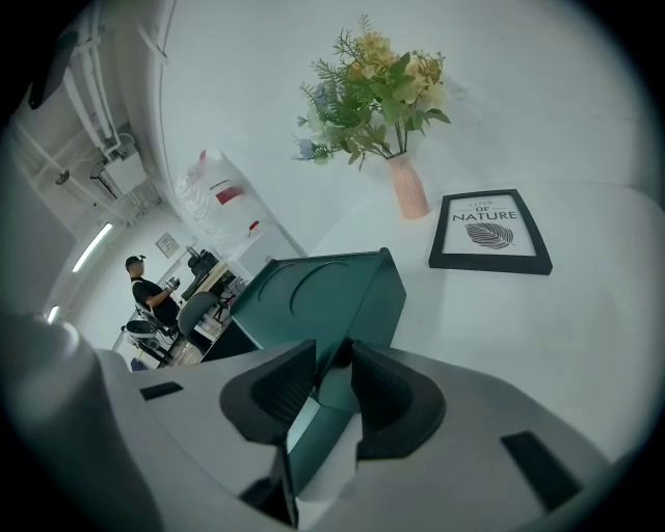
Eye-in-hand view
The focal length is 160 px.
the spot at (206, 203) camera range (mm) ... 585
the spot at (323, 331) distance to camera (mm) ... 128
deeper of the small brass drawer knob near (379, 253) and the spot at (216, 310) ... can't see any small brass drawer knob
